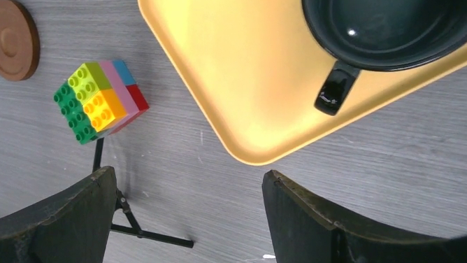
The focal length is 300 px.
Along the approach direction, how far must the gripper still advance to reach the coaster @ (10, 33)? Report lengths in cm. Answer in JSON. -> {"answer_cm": 29.3}
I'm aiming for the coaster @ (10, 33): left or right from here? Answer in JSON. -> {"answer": "left"}
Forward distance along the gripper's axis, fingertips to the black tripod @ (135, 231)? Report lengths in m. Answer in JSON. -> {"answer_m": 0.060}
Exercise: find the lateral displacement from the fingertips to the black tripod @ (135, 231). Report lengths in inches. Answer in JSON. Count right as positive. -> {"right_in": -2.6}
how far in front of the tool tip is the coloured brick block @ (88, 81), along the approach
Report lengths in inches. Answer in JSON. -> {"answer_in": 6.0}
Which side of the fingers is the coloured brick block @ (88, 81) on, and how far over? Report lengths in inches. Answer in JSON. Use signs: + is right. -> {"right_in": -4.0}
